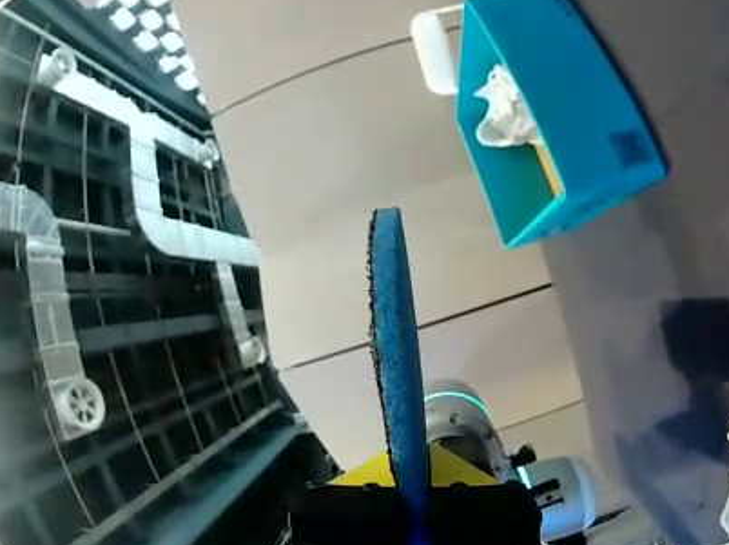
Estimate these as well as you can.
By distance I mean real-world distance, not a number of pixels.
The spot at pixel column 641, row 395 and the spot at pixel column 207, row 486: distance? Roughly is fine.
about 5.2 meters
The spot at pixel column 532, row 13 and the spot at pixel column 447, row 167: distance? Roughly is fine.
about 1.5 meters
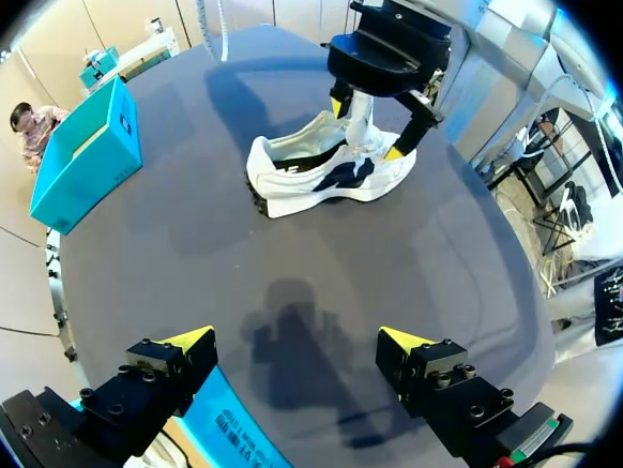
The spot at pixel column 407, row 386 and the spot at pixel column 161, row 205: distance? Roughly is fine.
about 0.4 meters
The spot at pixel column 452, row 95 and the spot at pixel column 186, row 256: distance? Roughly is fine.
about 0.9 meters
